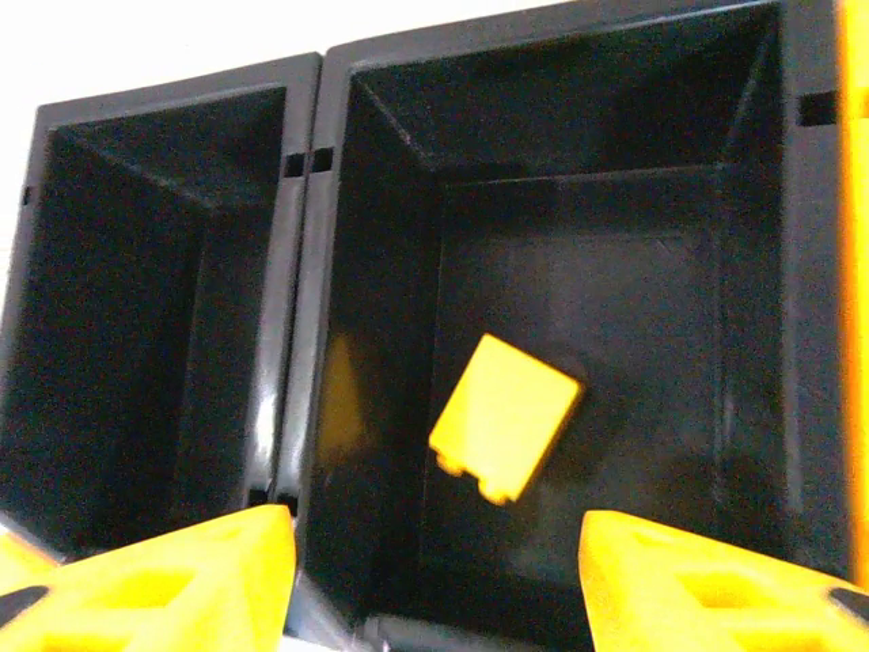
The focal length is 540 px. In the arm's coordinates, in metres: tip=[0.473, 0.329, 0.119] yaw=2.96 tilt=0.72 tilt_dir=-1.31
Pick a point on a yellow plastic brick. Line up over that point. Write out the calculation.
Yellow plastic brick: pixel (505, 413)
Going straight down, the gripper lands at: (542, 491)
Offset right in the image: about -0.004 m
Offset up in the image: about 0.026 m
Image right, in the arm's axes = (cos(yaw), sin(yaw)) = (cos(2.96), sin(2.96)) = (-0.984, 0.181)
Image up, in the arm's axes = (-sin(yaw), cos(yaw)) = (-0.181, -0.984)
Move = offset right * image right + offset up * image up = -0.004 * (-0.984, 0.181) + 0.026 * (-0.181, -0.984) = (-0.001, -0.026) m
Target = tip + move = (0.473, 0.329) + (-0.001, -0.026) = (0.472, 0.303) m
Length of the move = sqrt((-0.001)^2 + (-0.026)^2) = 0.026 m
Lined up before moving (within 0.02 m)? 0.026 >= 0.02, so no
